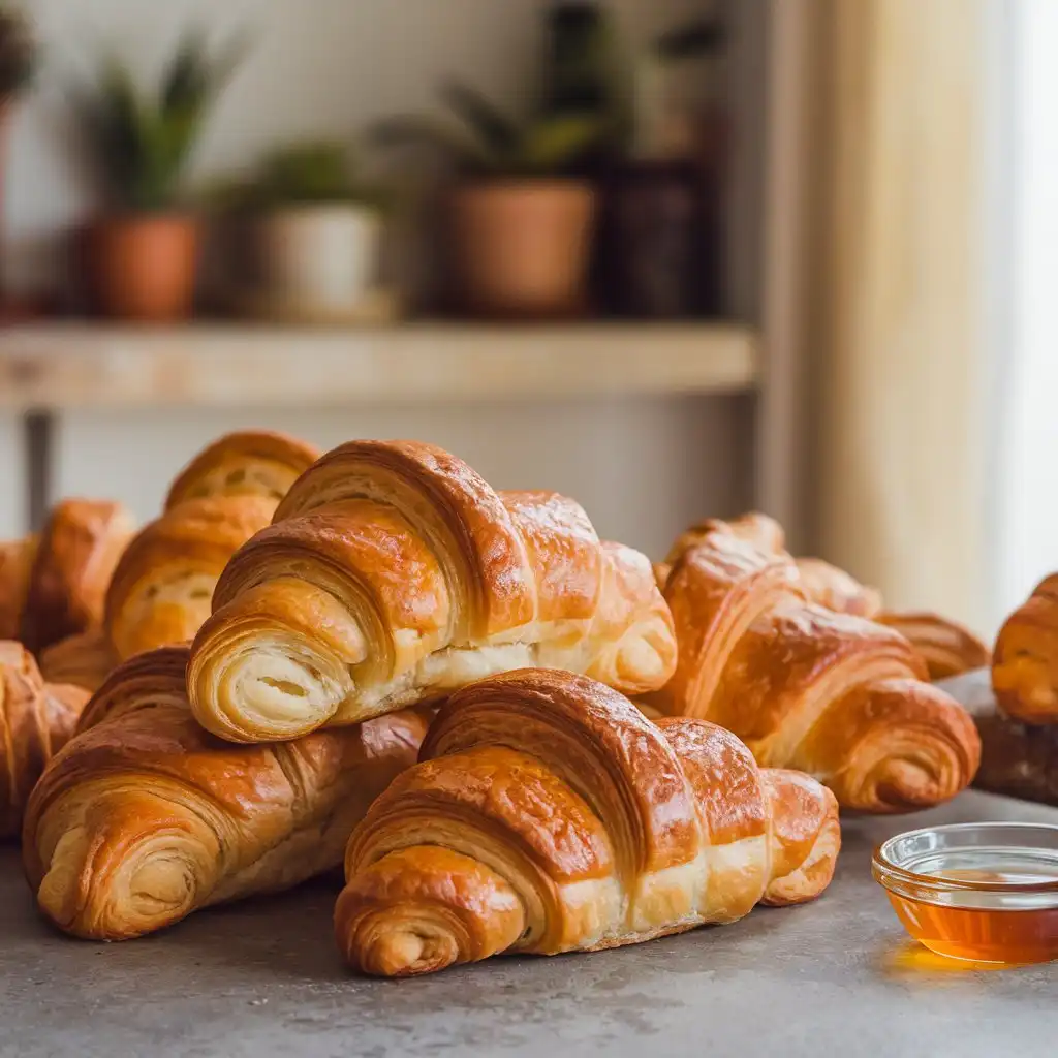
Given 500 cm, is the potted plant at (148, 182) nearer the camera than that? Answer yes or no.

Yes

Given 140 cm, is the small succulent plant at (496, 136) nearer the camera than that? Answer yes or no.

No

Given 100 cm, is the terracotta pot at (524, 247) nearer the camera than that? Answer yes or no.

No

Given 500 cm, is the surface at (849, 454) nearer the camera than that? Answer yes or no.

Yes

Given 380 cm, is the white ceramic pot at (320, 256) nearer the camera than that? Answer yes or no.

Yes

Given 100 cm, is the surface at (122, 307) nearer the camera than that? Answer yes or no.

No

